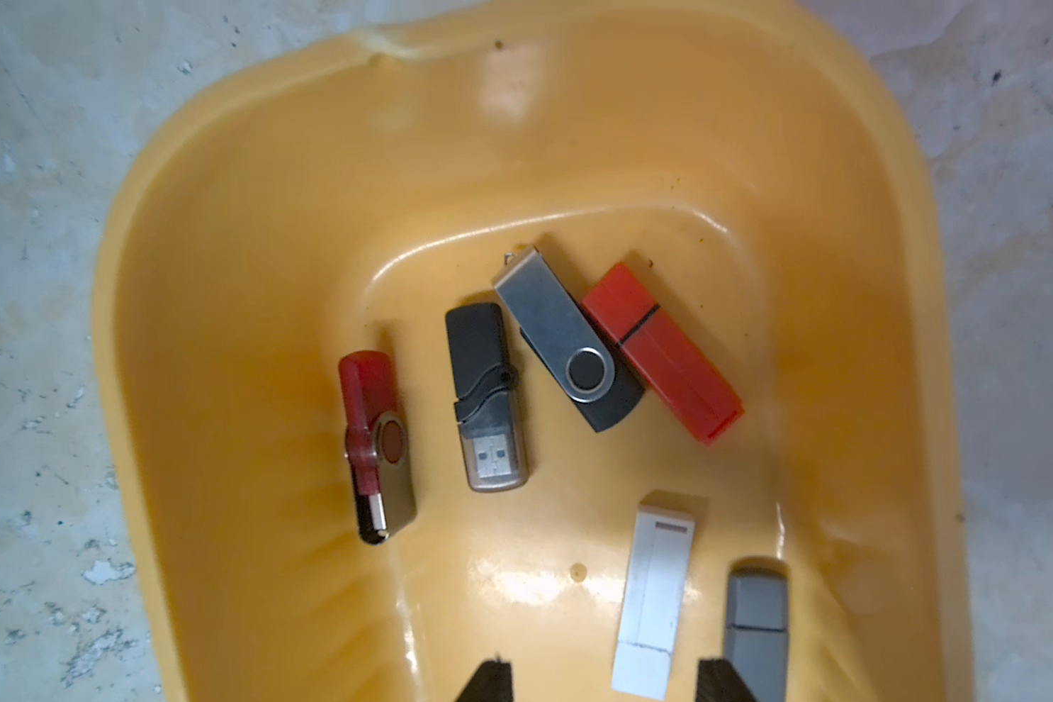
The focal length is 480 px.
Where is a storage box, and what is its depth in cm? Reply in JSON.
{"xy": [241, 332], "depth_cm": 12.0}
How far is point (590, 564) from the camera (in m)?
0.154
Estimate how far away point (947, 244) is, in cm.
13.5
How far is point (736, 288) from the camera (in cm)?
14.0
